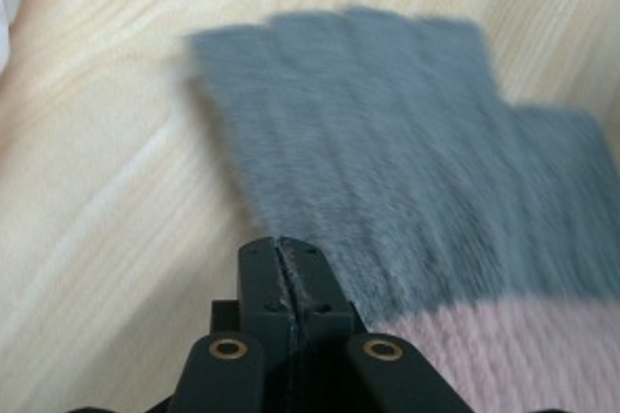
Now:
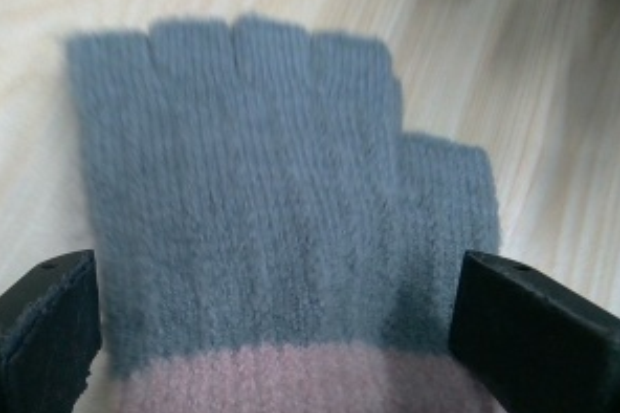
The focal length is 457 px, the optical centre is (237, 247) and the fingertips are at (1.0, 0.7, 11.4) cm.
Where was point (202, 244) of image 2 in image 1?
[376, 222]
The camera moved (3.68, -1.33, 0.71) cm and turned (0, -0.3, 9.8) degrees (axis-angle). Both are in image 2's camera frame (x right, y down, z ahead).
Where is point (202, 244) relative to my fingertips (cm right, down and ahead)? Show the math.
Match in image 1: (376, 222)
Lens distortion: small
Corrected for the turn = (376, 222) rotated by (0, 0.3, -9.8) degrees = (372, 198)
Parallax in x = 372 - 202 = 170 px
Pixels from centre = 372 - 237 = 135 px
Depth = (focal length * move right - pixels from centre * move ahead) / parallax = (457 * 3.68 - 135 * 0.71) / 170 = (1681.76 - 95.85) / 170 = 1585.91 / 170 = 9.3 cm
Right of the camera = (x - centre x) * depth / focal length = (202 - 237) * 9.3 / 457 = -0.7 cm
Down from the camera = (y - centre y) * depth / focal length = (244 - 247) * 9.3 / 457 = -0.1 cm
From the fingertips = (right, down, depth) - fingertips = (-0.7, -0.1, 9.3) - (1.0, 0.7, 11.4) = (-1.7, -0.8, -2.1) cm
Between the fingers? maybe
